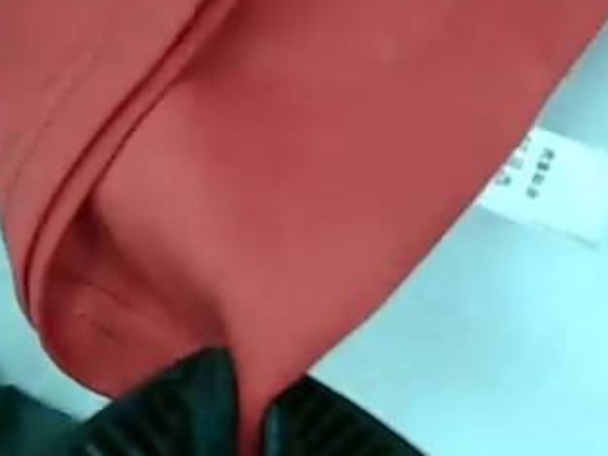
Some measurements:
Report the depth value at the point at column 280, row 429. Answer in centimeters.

Approximately 11.9 centimeters.

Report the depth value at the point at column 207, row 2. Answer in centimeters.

Approximately 16.1 centimeters.

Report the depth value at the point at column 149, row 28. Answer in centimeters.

Approximately 15.9 centimeters.

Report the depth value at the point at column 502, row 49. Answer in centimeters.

Approximately 16.0 centimeters.

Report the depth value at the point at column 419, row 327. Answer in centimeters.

Approximately 19.9 centimeters.

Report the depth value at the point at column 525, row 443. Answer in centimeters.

Approximately 20.5 centimeters.

